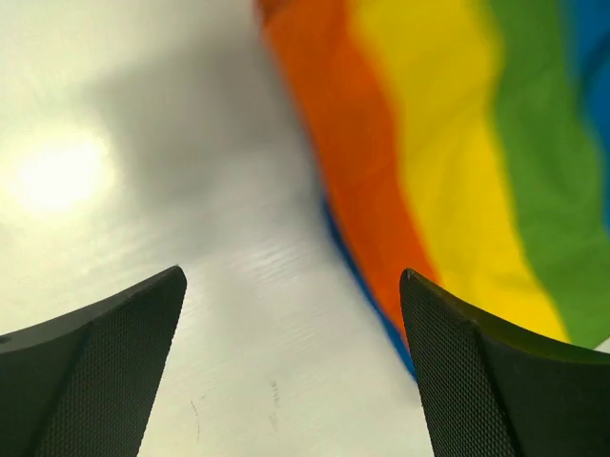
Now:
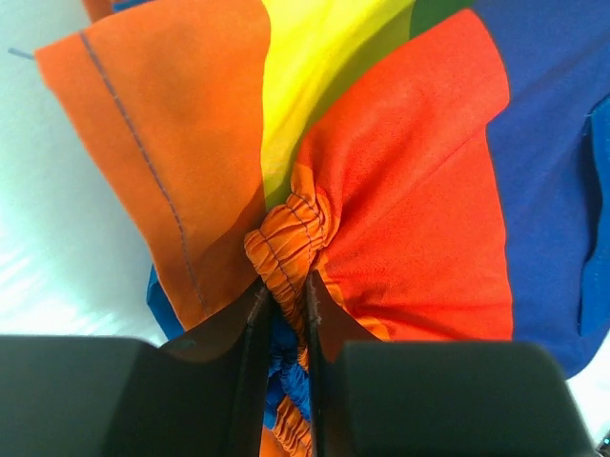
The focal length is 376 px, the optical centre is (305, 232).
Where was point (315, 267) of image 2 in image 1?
moved
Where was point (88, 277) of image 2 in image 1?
[220, 219]
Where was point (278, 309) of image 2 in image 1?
moved
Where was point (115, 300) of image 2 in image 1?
[232, 238]
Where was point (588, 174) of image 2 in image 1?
out of view
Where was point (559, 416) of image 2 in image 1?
on the gripper
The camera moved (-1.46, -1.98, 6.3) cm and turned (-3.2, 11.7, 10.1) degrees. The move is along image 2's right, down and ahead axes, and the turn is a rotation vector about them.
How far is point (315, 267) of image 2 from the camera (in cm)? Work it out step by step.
Same point in image 1: it moved, so can't triangulate
Estimated depth ≈ 13.9 cm
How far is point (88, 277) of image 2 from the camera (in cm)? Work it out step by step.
Same point in image 1: (220, 219)
Lens distortion: small
With the camera's turn undone = (220, 219) rotated by (3.2, -11.7, -10.1) degrees = (131, 220)
Shift in y = 220 - 277 = -57 px
Pixels from centre = 220 - 232 = -12 px
Depth = (focal length × move down - pixels from centre × move ahead) / shift = (376 × (-1.98) - (-12) × 6.3) / (-57) = (-744.48 - (-75.6)) / (-57) = -668.88 / (-57) = 11.7 cm
